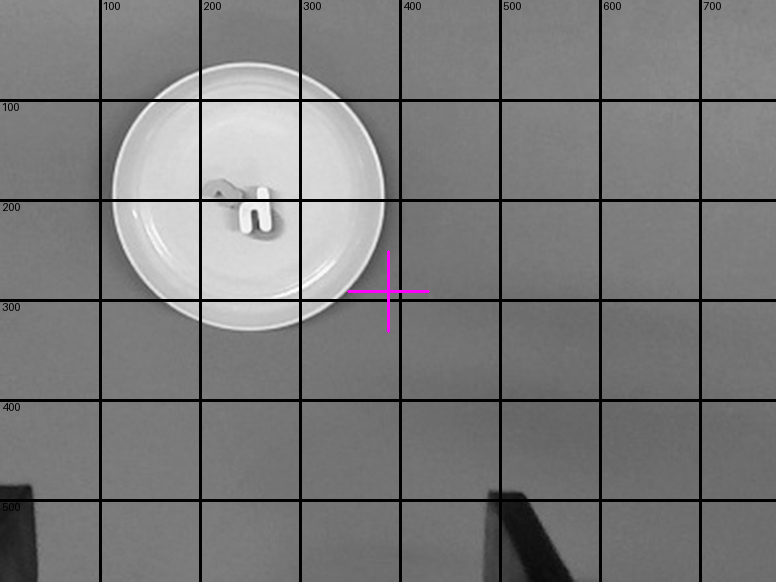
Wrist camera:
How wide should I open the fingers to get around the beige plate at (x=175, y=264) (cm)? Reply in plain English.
19.9 cm wide.
